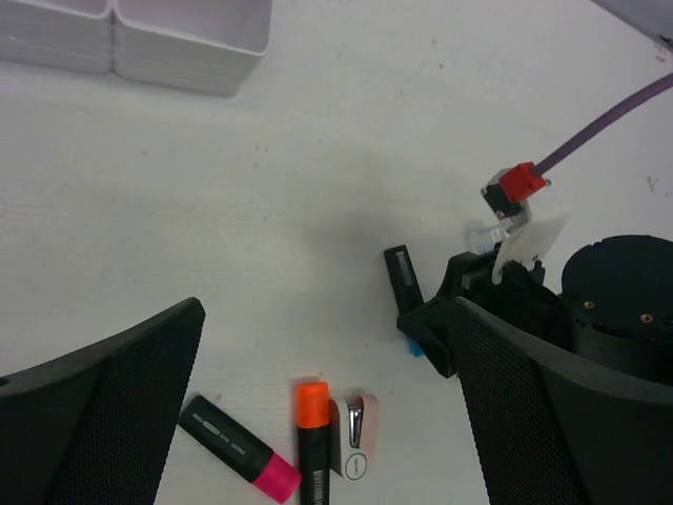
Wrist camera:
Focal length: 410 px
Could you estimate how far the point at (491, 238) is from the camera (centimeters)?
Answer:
About 42.7 cm from the camera.
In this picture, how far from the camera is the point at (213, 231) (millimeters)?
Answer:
Close to 319 mm.
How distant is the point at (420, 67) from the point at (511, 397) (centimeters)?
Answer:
Roughly 41.6 cm.
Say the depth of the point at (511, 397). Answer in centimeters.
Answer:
About 9.5 cm.
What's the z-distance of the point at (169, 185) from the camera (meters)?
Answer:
0.307 m from the camera.
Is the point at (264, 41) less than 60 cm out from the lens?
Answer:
Yes.
